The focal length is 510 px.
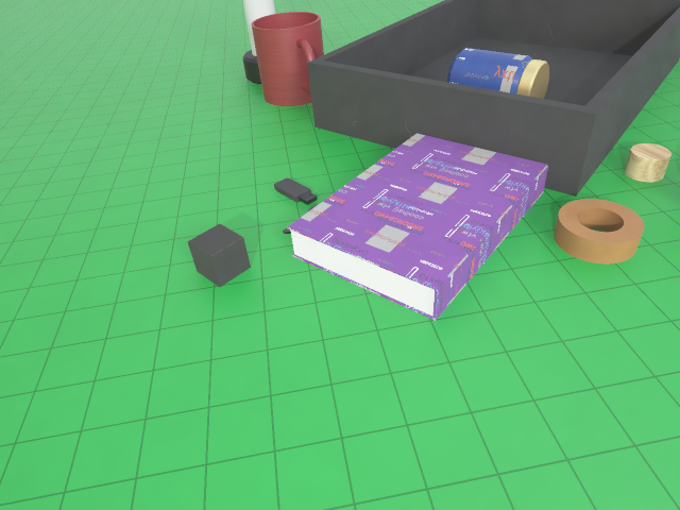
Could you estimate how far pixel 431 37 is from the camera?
2.345 feet

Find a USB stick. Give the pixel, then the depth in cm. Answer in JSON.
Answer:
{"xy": [294, 191], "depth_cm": 47.1}

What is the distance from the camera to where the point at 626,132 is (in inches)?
20.80

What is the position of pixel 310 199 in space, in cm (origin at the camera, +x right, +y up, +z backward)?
(-2.7, 5.1, -46.1)

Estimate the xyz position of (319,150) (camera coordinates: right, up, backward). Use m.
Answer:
(-0.022, 0.113, -0.550)

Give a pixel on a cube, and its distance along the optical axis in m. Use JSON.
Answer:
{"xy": [219, 254], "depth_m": 0.369}

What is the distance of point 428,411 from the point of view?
0.28 metres

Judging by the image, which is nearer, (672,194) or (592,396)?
(592,396)

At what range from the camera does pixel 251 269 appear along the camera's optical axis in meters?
0.40

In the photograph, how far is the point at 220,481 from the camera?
0.855 feet

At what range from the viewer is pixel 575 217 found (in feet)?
1.26

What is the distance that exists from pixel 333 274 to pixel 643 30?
0.59 m

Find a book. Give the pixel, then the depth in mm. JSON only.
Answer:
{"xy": [420, 220], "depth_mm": 382}

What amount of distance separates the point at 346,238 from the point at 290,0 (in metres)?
0.98

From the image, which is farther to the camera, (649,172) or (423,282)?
(649,172)

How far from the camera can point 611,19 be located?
69.0 centimetres

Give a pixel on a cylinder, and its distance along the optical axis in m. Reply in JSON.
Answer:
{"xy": [647, 163], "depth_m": 0.440}

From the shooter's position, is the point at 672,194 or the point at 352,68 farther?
the point at 352,68

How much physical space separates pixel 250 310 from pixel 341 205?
0.11m

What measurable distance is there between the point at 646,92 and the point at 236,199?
1.498 ft

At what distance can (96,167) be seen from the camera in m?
0.56
